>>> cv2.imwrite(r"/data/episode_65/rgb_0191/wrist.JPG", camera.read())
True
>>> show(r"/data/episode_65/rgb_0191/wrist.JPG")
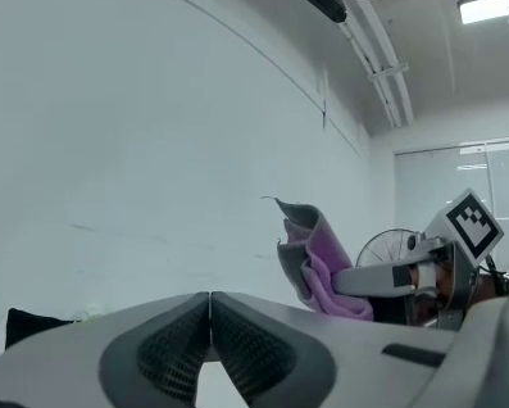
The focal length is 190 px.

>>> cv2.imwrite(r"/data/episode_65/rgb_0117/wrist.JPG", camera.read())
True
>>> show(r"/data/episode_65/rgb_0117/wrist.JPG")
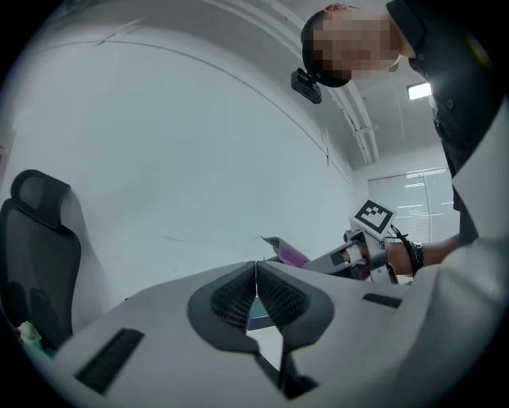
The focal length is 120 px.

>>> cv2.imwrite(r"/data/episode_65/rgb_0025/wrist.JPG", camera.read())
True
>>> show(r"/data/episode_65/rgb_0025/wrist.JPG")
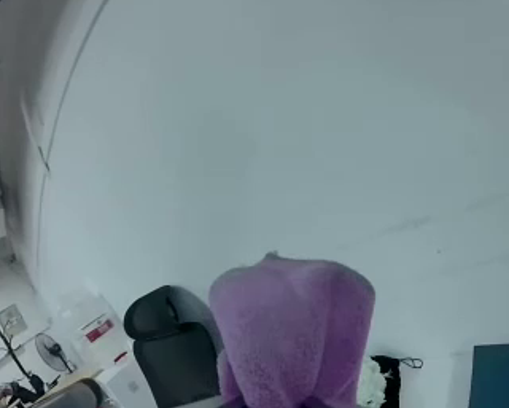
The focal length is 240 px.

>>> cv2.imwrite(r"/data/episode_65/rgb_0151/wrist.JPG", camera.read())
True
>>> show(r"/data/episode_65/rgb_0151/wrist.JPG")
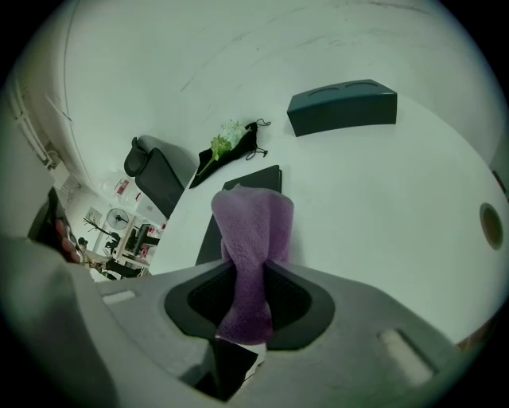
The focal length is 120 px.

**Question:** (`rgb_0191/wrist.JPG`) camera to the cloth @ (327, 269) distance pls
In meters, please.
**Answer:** 0.197 m

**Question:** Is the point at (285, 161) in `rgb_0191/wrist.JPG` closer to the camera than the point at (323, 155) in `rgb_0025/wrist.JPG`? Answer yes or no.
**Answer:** No

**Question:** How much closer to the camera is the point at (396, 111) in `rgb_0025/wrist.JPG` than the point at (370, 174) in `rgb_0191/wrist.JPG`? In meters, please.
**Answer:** 1.950 m

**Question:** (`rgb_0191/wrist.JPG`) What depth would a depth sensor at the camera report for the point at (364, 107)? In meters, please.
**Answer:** 2.428 m

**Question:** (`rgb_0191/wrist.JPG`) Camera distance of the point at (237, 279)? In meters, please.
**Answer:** 0.816 m

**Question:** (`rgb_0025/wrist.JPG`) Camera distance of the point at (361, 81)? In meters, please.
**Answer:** 0.402 m

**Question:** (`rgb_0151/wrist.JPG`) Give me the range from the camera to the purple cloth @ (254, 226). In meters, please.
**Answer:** 0.106 m

